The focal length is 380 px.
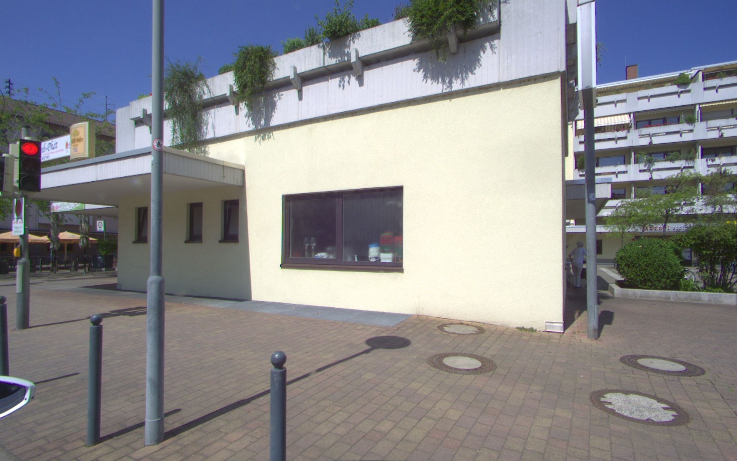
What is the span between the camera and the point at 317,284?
26.0 feet

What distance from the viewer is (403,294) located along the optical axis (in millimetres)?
7010

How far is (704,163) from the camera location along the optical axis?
28236mm

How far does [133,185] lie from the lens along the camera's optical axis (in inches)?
364

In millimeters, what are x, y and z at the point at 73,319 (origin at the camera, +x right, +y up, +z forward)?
(-5324, -1425, 6783)

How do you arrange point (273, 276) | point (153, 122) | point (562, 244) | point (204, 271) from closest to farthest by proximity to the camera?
point (153, 122) → point (562, 244) → point (273, 276) → point (204, 271)

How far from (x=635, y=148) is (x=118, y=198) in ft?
119

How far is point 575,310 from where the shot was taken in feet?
26.4

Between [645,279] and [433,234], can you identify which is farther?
[645,279]

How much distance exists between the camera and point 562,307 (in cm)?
578

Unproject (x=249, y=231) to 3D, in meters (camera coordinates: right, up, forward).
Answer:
(-2.83, 0.13, 8.91)

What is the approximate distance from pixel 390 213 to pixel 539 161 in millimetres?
2760

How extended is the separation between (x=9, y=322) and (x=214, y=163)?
445cm

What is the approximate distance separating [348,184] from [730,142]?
117 ft

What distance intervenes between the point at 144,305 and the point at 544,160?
8418mm

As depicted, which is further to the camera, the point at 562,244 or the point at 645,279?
the point at 645,279

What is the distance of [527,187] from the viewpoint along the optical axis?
607 cm

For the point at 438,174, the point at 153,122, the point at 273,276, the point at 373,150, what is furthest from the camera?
the point at 273,276

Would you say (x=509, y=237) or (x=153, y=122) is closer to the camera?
(x=153, y=122)

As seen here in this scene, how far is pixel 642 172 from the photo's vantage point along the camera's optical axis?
30374 mm

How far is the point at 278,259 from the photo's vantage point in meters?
8.47

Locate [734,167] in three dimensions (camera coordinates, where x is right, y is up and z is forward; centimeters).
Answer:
(2660, 492, 2740)

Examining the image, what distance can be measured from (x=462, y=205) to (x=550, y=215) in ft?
4.58
